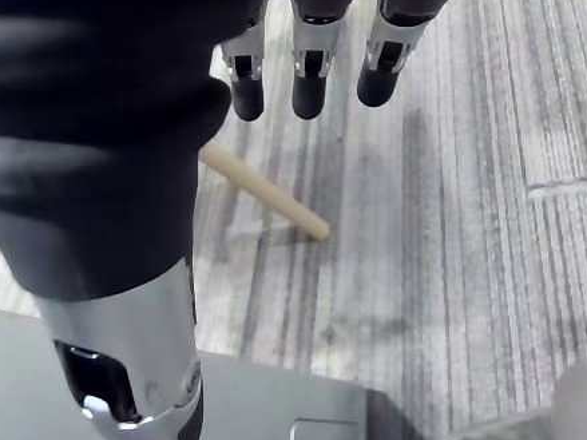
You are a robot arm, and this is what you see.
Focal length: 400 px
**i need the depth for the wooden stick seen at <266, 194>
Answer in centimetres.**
43.7

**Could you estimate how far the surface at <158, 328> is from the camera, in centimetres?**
6.2

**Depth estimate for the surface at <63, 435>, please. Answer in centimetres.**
17.1

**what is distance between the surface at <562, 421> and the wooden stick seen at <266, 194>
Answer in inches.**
11.8

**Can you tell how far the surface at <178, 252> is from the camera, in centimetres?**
6.1

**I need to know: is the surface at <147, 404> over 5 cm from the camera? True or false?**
true

